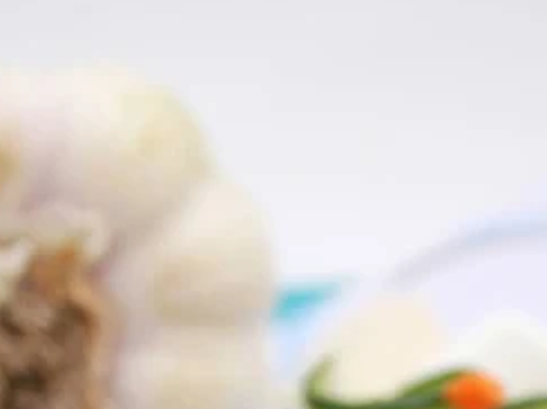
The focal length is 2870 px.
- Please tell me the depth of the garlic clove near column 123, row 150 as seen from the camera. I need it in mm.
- 367mm.
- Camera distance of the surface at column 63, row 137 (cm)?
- 36.6cm.
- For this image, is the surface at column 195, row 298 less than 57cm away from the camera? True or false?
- True.
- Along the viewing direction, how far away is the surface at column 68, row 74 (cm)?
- 37.1cm.
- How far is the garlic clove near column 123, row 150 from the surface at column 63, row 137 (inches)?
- 0.3in.
